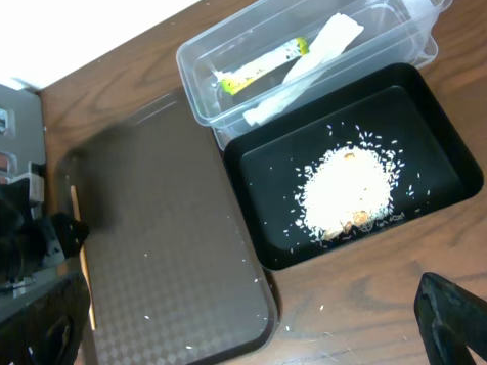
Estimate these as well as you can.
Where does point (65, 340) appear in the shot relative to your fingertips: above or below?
below
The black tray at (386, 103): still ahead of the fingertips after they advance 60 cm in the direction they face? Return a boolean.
false
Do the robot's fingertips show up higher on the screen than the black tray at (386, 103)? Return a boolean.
false
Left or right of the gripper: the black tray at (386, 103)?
right
